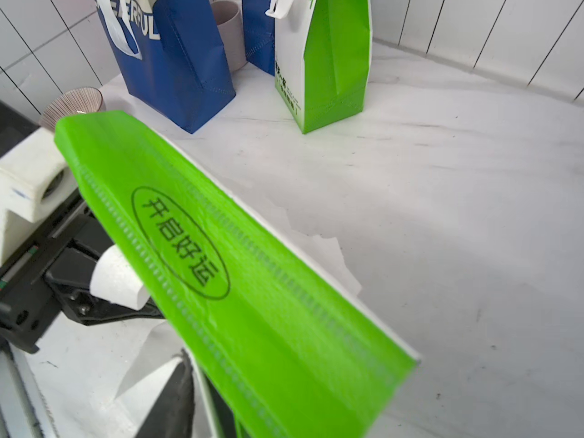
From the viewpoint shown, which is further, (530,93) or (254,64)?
(254,64)

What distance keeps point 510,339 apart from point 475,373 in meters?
0.048

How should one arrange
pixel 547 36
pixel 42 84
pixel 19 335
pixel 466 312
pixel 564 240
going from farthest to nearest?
pixel 42 84 → pixel 547 36 → pixel 564 240 → pixel 466 312 → pixel 19 335

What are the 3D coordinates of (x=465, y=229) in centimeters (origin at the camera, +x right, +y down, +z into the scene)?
(19.4, 1.0, 38.9)

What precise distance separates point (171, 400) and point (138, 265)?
3.1 cm

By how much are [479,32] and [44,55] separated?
0.774 m

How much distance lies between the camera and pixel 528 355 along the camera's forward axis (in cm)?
32.3

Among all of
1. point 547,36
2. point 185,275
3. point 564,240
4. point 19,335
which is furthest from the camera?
point 547,36

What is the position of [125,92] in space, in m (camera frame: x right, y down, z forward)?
(-0.340, -0.241, 0.562)

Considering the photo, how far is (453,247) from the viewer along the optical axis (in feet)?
1.242

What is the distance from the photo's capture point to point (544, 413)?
30.1 cm

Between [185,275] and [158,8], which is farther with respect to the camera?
[158,8]

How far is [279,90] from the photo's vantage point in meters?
0.500

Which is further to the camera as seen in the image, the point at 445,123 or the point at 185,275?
the point at 445,123

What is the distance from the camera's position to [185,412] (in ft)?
0.242

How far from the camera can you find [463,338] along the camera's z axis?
1.084ft

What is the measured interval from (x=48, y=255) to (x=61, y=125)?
125 mm

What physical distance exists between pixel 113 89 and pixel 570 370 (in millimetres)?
761

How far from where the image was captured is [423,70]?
53.4cm

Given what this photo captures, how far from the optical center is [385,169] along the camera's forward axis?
43.8cm

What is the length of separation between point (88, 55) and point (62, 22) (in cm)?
7.3

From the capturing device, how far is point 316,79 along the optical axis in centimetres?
40.1

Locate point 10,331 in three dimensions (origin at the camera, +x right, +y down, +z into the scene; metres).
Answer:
(-0.168, 0.063, 0.160)
